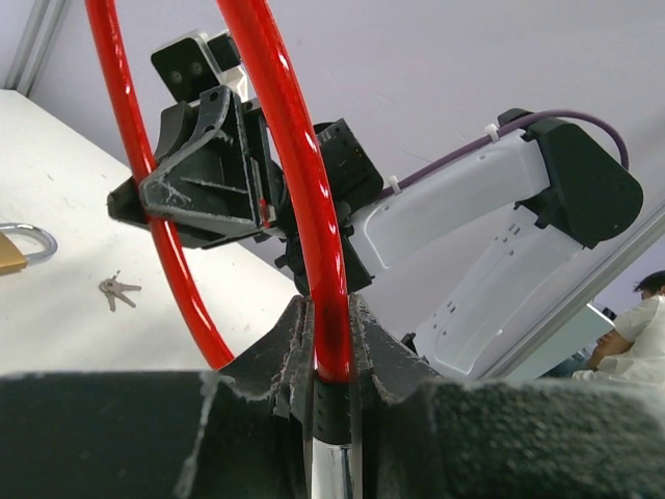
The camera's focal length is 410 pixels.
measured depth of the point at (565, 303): 742 millimetres.
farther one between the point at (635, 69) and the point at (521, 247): The point at (635, 69).
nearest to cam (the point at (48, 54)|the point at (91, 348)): The point at (91, 348).
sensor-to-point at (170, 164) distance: 214 millimetres.
